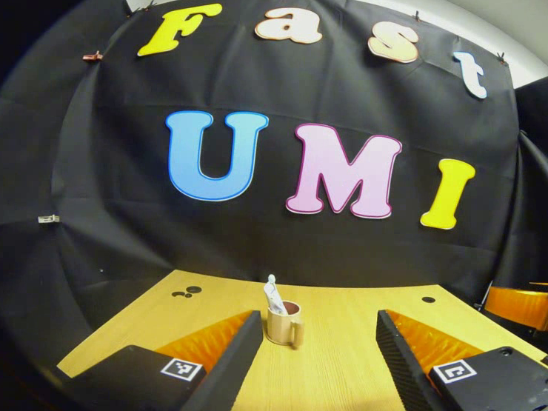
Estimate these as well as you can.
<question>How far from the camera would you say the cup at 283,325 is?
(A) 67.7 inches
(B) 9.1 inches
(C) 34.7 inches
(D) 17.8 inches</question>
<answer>(D)</answer>
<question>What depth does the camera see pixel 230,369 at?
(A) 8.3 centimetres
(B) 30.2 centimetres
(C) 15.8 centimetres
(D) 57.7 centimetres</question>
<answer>(A)</answer>
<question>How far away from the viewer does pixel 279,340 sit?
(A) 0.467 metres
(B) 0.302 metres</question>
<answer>(A)</answer>
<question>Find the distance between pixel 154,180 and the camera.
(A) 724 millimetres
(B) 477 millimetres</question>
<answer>(A)</answer>
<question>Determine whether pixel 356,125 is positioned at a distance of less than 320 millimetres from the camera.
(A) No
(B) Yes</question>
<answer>(A)</answer>
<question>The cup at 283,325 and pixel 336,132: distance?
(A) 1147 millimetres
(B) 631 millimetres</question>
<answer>(B)</answer>
